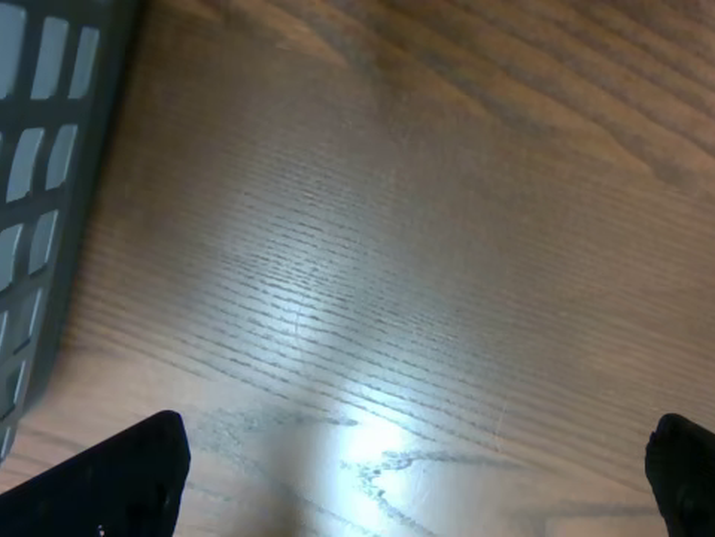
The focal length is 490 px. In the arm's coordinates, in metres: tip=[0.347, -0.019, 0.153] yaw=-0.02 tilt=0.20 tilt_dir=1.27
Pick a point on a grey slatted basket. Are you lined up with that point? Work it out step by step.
Grey slatted basket: pixel (29, 52)
Going straight down, the gripper lands at: (395, 253)
Gap right in the image ≈ -0.112 m
Gap up in the image ≈ 0.082 m
Image right, in the arm's axes = (cos(yaw), sin(yaw)) = (cos(-0.02), sin(-0.02)) = (1.000, -0.020)
Image up, in the arm's axes = (-sin(yaw), cos(yaw)) = (0.020, 1.000)
Move = gap right · image right + gap up · image up = -0.112 · (1.000, -0.020) + 0.082 · (0.020, 1.000) = (-0.110, 0.084) m
Target = tip + move = (0.347, -0.019) + (-0.110, 0.084) = (0.237, 0.065) m
Distance to move = √((-0.110)² + 0.084²) = 0.138 m
Lined up (within 0.02 m)? 0.138 ≥ 0.02, so no
